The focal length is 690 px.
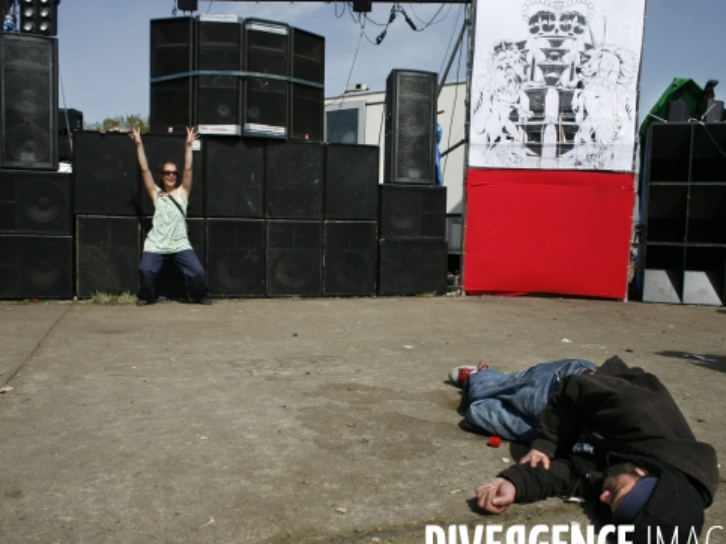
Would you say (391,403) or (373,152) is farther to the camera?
(373,152)

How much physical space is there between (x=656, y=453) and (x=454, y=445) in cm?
108

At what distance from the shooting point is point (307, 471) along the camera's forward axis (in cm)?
284

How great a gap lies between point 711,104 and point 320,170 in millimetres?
5555

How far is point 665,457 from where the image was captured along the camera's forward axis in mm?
2270

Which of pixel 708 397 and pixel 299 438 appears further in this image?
pixel 708 397

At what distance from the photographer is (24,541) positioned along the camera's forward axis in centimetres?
221

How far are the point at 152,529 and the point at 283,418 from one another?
1249mm

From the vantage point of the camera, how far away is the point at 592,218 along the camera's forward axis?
9.12m

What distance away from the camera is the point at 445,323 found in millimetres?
6666

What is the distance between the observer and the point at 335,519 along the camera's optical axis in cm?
242

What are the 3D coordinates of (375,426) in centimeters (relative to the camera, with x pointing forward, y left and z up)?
(343, -6, -76)

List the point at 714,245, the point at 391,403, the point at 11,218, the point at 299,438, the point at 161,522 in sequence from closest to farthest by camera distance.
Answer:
1. the point at 161,522
2. the point at 299,438
3. the point at 391,403
4. the point at 11,218
5. the point at 714,245

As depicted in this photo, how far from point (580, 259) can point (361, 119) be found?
7.90 metres

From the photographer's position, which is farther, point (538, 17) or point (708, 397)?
point (538, 17)

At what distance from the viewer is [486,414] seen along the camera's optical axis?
3.33m

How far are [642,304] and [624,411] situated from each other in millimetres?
7180

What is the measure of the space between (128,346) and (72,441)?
2.14m

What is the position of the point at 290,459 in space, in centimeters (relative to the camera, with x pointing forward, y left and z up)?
(297, 31, -80)

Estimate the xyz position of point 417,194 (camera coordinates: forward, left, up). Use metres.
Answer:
(9.04, -0.71, 1.01)

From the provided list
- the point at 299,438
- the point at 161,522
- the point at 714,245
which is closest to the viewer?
the point at 161,522

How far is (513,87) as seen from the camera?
9.06 m

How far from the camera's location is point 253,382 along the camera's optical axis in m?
4.21
